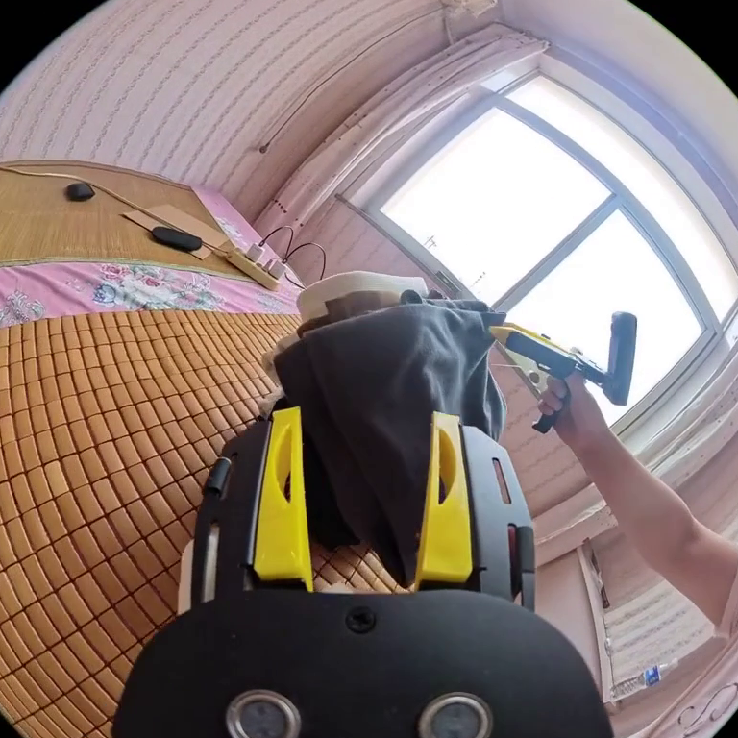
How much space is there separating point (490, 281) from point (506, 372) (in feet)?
1.731

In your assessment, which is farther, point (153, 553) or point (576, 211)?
point (576, 211)

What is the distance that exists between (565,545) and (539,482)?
381 millimetres

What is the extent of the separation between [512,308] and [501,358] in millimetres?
326

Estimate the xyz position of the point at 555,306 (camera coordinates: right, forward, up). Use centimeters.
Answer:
(99.8, 124.0, 37.0)

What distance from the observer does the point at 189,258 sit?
1.901 feet

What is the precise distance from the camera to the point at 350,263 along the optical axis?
1.521m

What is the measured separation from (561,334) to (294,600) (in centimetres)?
161.6

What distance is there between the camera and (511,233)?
1294 millimetres

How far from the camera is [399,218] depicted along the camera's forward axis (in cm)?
152.5

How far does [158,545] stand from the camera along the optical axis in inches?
6.74

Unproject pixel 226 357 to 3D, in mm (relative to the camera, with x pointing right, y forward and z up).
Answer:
(-248, 435, 25)

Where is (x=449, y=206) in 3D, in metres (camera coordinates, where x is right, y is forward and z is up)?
(0.458, 1.409, 0.970)

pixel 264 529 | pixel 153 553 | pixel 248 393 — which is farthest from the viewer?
pixel 248 393

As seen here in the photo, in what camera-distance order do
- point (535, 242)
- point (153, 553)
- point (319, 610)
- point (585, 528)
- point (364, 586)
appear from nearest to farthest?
point (319, 610), point (153, 553), point (364, 586), point (585, 528), point (535, 242)

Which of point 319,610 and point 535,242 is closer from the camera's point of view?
point 319,610

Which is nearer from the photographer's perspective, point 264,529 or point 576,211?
point 264,529

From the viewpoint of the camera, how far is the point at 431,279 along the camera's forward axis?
135.4cm

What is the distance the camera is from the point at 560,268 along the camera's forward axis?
1203 mm

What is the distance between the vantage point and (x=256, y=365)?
1.561ft

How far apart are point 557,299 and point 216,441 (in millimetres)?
1598

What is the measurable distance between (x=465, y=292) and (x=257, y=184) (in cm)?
135.5

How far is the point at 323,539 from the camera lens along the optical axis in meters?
0.285
